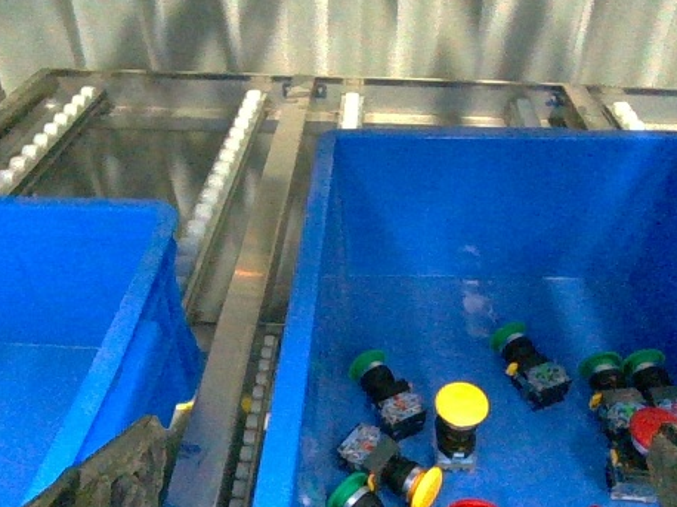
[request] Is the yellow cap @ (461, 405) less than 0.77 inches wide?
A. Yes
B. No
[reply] B. No
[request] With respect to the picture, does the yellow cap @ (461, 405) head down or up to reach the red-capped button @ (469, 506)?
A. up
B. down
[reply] B. down
